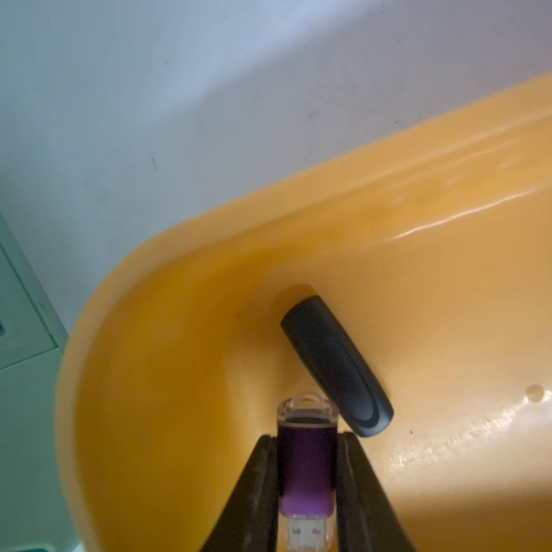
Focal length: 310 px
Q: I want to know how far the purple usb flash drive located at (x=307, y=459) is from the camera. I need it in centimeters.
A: 8.0
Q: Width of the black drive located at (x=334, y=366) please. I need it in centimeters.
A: 1.9
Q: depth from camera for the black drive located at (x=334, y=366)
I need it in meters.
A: 0.115
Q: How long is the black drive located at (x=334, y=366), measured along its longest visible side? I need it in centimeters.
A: 5.3
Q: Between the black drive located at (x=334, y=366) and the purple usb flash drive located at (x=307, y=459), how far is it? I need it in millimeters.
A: 38
